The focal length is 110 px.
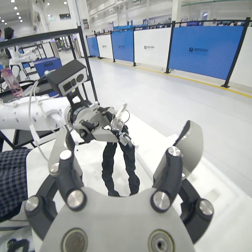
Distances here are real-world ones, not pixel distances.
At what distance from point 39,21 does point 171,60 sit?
5.767 metres

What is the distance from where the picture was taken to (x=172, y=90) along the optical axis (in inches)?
94.89

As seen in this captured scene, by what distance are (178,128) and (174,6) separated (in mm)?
3772

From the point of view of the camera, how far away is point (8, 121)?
322 millimetres

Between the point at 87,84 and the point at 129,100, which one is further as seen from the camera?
the point at 87,84

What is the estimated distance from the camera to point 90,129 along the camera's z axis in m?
0.207

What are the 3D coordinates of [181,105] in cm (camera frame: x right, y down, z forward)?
(91.7, -34.4, 192.8)

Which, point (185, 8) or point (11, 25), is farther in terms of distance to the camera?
point (11, 25)

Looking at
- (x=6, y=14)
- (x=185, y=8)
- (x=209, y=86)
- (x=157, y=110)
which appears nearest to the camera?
(x=157, y=110)

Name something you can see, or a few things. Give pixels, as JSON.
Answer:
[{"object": "thin wire ring", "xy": [128, 115]}]

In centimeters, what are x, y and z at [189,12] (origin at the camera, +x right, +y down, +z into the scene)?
(200.7, -355.5, 323.6)

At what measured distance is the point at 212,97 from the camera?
6.777ft

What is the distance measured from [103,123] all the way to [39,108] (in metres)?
0.211

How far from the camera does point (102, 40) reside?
4850 mm

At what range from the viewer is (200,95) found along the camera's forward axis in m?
2.162

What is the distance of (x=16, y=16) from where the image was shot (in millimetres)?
3875

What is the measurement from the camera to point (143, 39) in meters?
3.622

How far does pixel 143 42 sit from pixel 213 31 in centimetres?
208.2
